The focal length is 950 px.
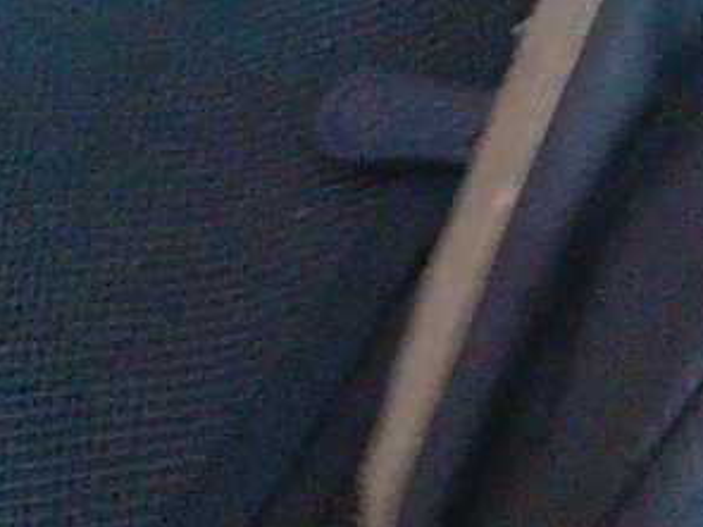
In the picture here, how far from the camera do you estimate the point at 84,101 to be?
17.3 cm

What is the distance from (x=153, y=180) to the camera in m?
0.17

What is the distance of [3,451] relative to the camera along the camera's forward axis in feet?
0.50

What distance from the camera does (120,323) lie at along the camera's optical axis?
0.16 meters

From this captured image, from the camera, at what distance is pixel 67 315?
0.16 meters

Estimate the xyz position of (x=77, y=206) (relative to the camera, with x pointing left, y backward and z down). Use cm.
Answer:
(4.7, -16.6, -1.0)

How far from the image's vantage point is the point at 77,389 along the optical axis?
0.509 feet

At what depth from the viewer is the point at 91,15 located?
180mm

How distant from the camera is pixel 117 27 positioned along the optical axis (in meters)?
0.18

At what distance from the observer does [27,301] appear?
16.1cm

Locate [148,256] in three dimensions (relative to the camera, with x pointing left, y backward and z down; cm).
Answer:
(3.4, -16.1, -0.1)
